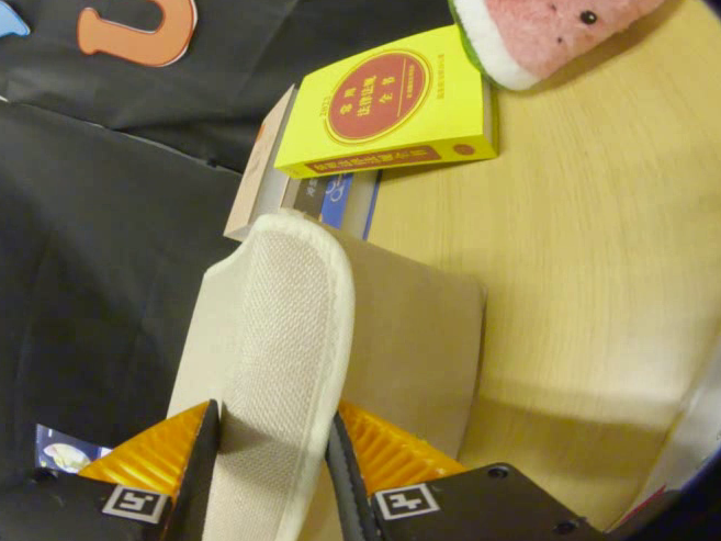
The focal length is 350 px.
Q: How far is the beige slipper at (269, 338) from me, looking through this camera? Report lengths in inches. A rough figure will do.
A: 5 in
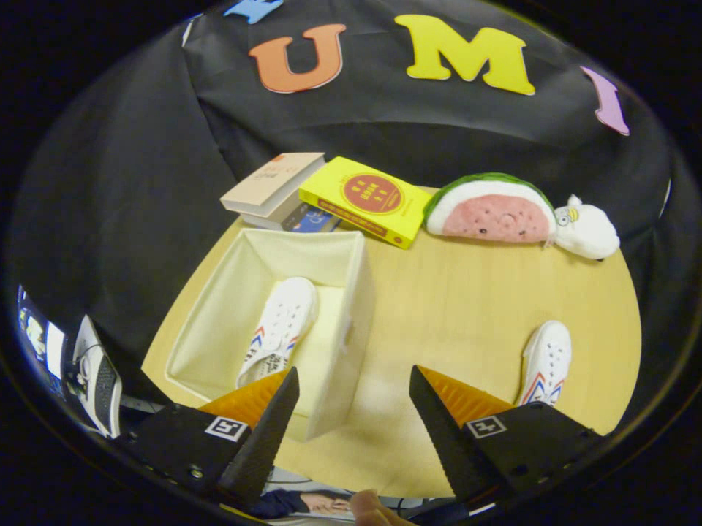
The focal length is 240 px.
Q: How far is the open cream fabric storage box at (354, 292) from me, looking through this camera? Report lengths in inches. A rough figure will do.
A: 10 in
